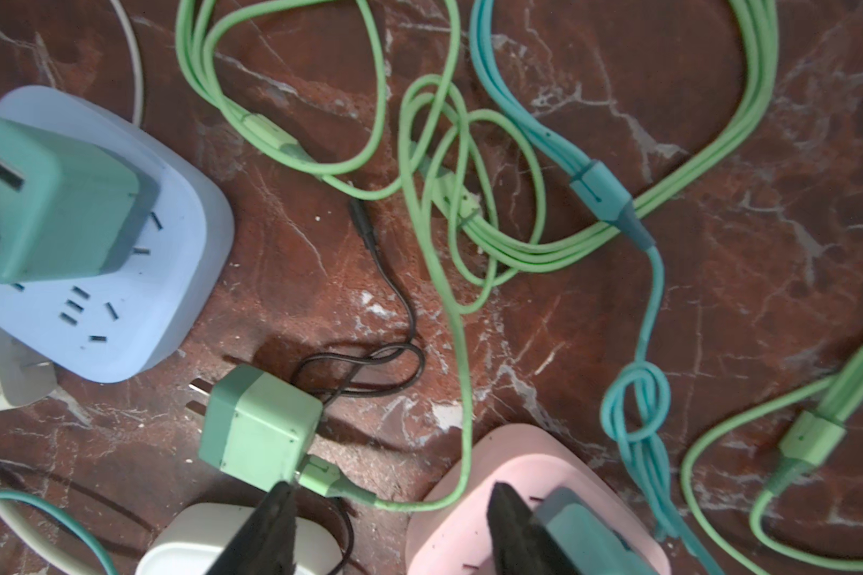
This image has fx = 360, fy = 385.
Does the left half of the photo contain less or more of the teal plug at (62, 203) than the right half?
more
In top-left-origin pixel coordinates, would checking whether the y of the socket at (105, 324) exceeds the y of the teal plug return true?
yes
Dragging both straight at the camera, does the teal plug reach it after the socket?
no
If the socket were dragged vertically to the bottom of the photo, would the bottom-right quarter contain it?
no
